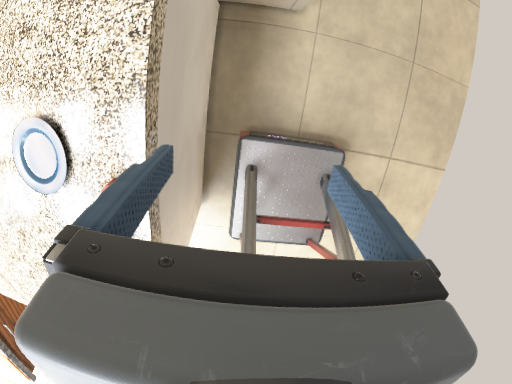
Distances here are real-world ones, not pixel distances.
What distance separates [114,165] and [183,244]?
25.74 inches

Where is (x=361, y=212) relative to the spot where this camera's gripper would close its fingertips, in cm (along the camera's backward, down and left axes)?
(5.9, 3.2, -6.6)

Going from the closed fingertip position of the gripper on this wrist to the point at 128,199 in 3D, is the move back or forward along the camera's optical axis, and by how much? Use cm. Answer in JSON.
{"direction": "back", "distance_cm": 8.7}

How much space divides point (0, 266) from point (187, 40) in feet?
3.352

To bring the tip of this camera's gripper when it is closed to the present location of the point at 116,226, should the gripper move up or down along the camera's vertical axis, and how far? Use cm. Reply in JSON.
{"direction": "down", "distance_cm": 3.5}

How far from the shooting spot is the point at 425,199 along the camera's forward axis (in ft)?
5.225

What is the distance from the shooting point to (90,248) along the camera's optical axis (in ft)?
0.223

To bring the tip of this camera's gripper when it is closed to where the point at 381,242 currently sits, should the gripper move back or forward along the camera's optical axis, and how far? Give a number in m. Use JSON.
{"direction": "back", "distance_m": 0.085}

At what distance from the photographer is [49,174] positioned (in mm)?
451

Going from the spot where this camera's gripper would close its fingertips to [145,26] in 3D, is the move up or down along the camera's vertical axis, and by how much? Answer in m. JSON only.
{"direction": "up", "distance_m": 0.254}

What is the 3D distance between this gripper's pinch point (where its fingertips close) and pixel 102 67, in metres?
0.372

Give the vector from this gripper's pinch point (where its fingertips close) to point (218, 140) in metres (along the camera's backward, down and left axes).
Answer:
(-1.178, -0.259, 0.200)

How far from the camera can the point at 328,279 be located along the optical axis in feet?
0.239

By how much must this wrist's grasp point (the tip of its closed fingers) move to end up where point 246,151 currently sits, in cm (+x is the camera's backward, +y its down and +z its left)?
(-101.3, -17.1, 4.2)

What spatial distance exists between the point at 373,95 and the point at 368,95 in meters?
0.031

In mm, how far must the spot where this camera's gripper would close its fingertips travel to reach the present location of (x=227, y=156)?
1243

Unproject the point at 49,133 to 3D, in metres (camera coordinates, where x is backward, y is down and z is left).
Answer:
(-0.403, -0.117, 0.415)

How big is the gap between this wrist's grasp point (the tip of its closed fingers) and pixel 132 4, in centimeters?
37.6

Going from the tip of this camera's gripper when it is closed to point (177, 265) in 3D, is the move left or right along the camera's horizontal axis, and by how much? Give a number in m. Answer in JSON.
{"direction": "left", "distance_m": 0.020}

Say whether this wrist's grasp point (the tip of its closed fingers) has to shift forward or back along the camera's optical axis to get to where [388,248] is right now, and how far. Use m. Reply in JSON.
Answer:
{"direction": "back", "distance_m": 0.093}
